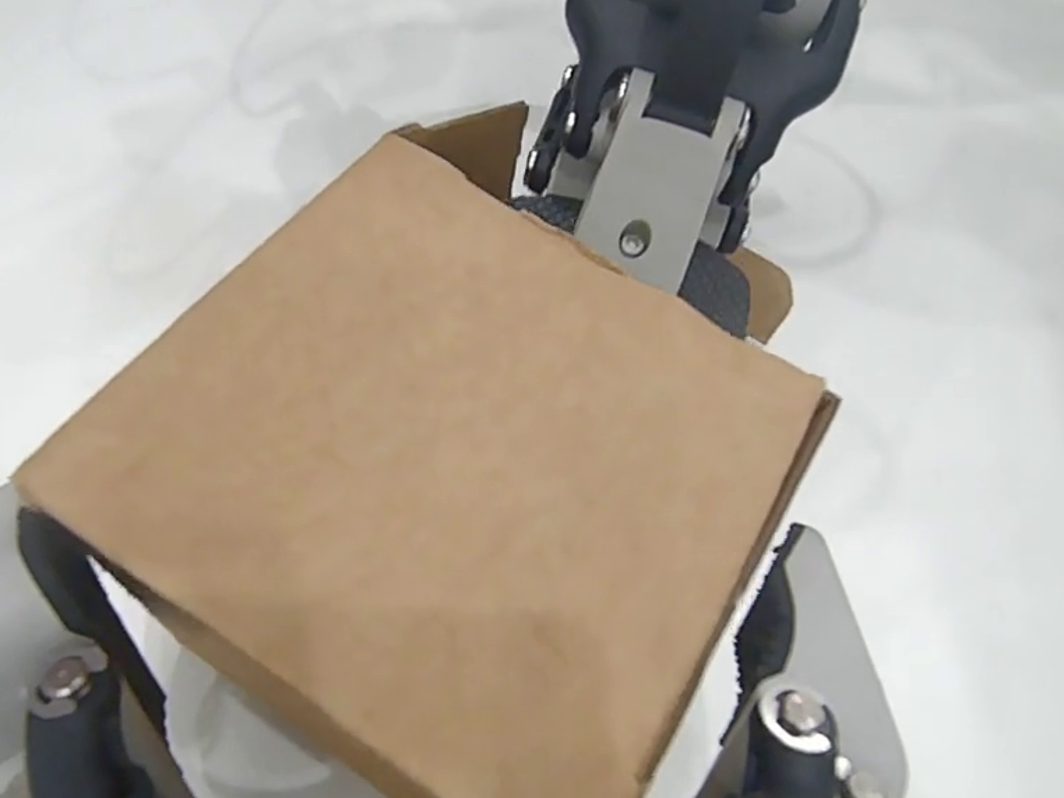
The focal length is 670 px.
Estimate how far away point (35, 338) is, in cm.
17.8
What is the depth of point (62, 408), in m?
0.170
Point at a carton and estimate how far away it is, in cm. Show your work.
Position in the image: (429, 535)
Edge pixels: (162, 334), (707, 653)
Apparent size = √((707 − 162)² + (653 − 334)²) = 631 px
Actual size ≈ 9.2 cm
Distance = focal length × actual size ÷ apparent size = 670 × 9.2 ÷ 631 = 9.8 cm
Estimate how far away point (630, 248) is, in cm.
11.4
